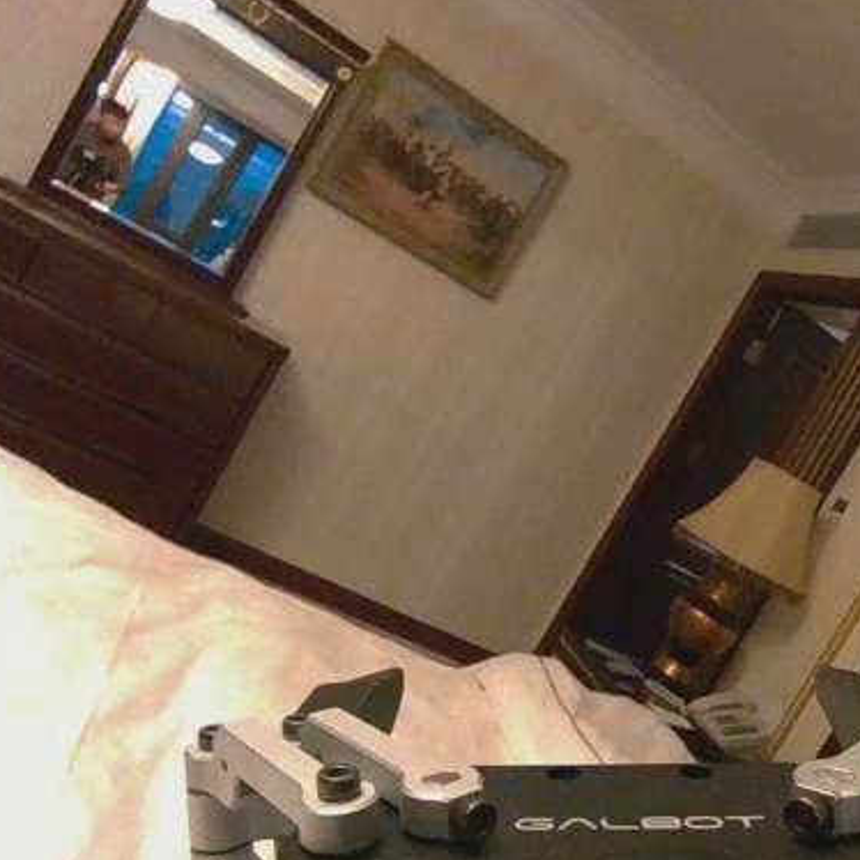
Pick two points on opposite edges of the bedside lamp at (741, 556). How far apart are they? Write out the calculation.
Physical span ~ 59.5 cm
Edge pixels: (667, 631), (813, 485)
Span in pixels = sqrt((813 - 667)**2 + (631 - 485)**2) = 206 px
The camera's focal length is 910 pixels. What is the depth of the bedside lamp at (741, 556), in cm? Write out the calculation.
Depth = focal length * physical span / span in pixels = 910 * 59.5 / 206 = 262.8 cm
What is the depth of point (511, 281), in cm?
346.8
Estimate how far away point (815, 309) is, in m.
3.459
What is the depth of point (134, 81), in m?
2.861
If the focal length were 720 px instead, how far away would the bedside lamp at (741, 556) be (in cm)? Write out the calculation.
Depth = focal length * physical span / span in pixels = 720 * 59.5 / 206 = 208.0 cm
